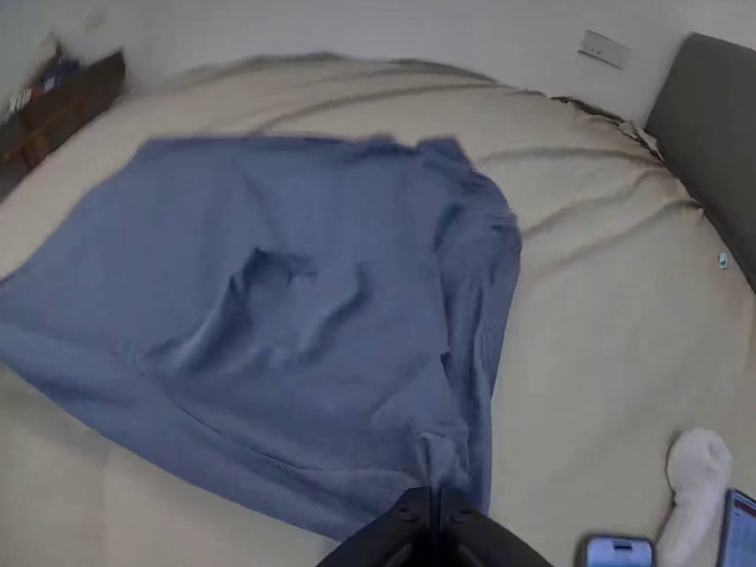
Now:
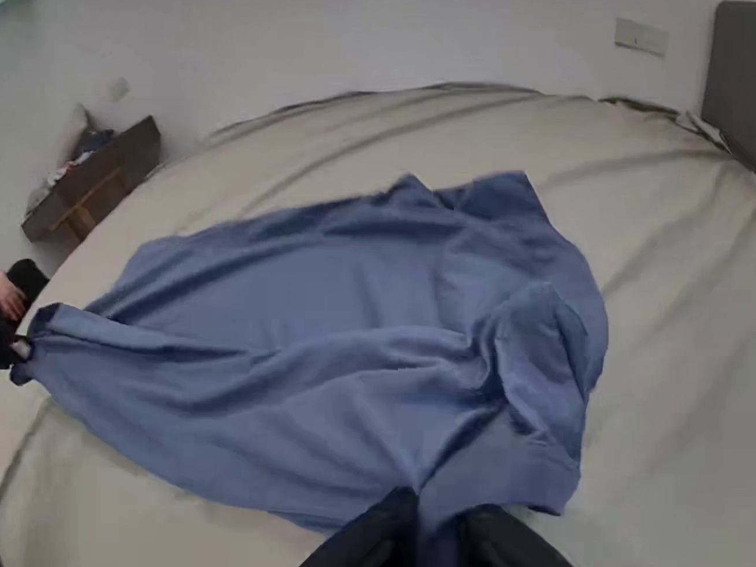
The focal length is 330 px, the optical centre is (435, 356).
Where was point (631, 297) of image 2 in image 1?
[545, 243]
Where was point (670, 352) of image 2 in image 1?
[571, 282]
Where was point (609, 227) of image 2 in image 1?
[535, 196]
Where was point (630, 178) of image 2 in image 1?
[561, 164]
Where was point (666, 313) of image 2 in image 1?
[570, 258]
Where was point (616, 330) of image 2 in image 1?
[530, 262]
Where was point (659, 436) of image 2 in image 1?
[559, 332]
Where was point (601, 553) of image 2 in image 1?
[518, 401]
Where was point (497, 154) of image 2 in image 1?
[452, 129]
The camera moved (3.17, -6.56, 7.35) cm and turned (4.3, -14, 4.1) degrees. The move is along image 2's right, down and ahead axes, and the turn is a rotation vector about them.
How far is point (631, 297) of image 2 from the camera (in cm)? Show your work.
Match in image 1: (545, 243)
Lens distortion: too large to triangulate
Depth by eye: about 25.1 cm
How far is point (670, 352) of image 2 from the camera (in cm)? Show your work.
Match in image 1: (571, 282)
Lens distortion: too large to triangulate
Depth by eye: about 21.8 cm
